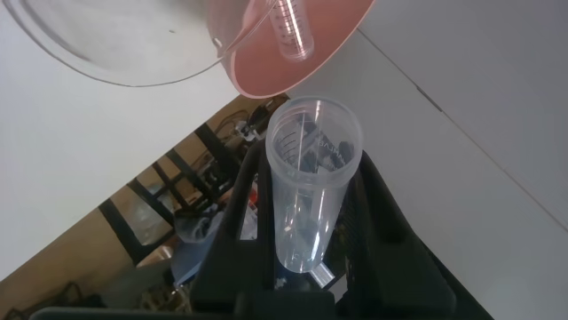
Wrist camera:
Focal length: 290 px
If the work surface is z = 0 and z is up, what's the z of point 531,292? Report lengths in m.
~0.447 m
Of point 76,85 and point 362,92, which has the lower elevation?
point 76,85
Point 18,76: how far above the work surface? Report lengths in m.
~0.000 m
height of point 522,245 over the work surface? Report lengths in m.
~0.386 m
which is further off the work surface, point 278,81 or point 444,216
point 444,216
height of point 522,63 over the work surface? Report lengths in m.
~0.195 m
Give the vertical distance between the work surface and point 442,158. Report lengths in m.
~0.238 m
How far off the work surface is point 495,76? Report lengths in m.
~0.191 m
